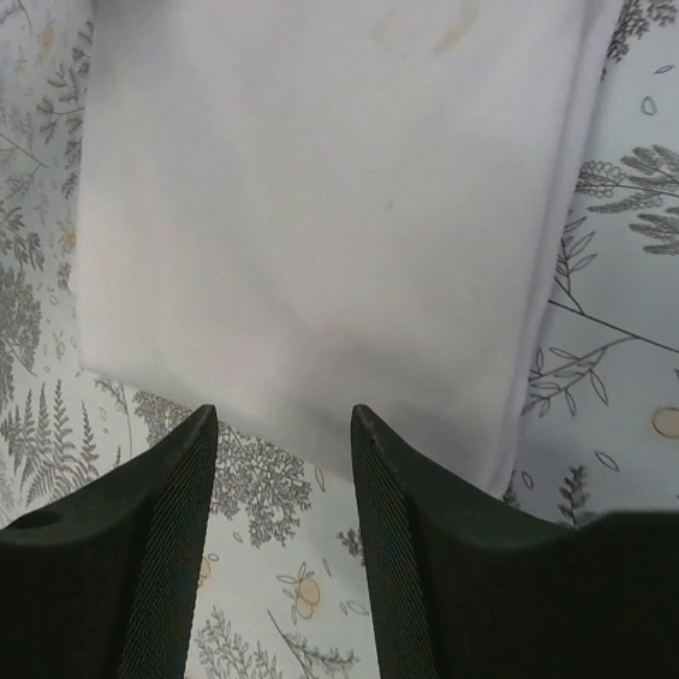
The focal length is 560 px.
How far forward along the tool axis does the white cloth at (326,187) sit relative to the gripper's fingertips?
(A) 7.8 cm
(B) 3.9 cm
A
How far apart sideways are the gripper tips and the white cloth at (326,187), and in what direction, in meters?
0.014 m to the right
